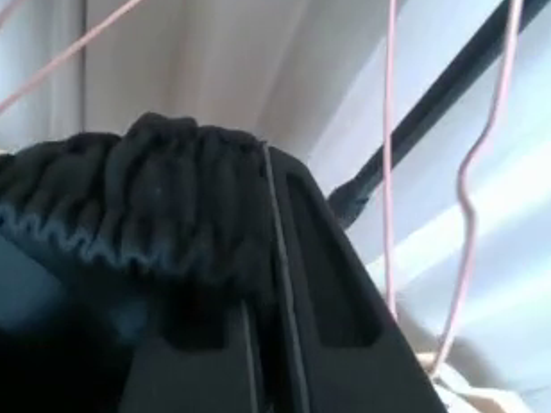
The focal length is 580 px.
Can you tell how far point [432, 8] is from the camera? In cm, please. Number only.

68.1

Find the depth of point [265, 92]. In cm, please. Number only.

94.6

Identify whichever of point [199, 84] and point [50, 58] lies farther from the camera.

point [50, 58]

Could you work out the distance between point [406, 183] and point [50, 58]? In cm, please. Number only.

68.0

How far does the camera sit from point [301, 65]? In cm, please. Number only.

85.1

